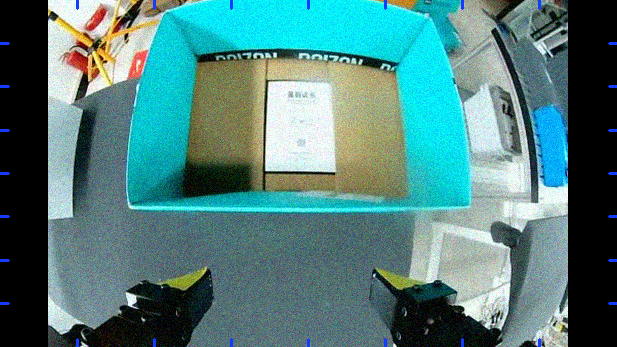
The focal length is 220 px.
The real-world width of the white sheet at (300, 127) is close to 4.5 in.
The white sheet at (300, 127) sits 13.7 in from the camera.
